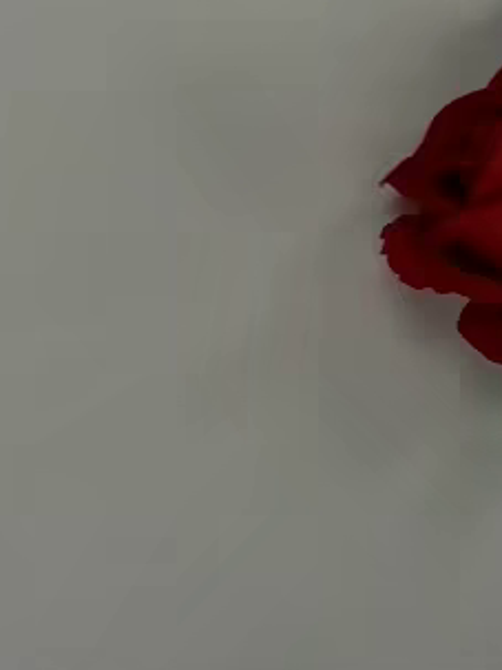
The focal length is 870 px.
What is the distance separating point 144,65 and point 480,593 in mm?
194

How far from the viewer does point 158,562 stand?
0.824 feet

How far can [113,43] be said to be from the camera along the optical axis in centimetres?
26.1

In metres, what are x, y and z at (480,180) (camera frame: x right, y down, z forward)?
(0.058, -0.039, 0.215)

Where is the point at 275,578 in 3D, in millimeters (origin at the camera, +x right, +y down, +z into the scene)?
(7, 69, 259)

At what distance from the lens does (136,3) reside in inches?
10.39

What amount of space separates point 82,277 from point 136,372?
3.1 centimetres

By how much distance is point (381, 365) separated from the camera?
10.76 inches

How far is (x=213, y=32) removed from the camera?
27.0 centimetres

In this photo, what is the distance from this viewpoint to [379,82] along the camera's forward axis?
0.283 m

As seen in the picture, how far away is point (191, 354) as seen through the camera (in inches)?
10.19

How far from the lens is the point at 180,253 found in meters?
0.260

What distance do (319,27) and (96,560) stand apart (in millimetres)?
179

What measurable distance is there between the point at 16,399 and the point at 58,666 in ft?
0.234

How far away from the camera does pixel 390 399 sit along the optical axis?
27.3 cm

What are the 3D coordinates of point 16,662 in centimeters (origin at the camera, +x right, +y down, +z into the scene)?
(-6.1, 8.5, 24.0)

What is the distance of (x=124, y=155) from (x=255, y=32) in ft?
0.200

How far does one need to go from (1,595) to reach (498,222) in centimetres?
16.3
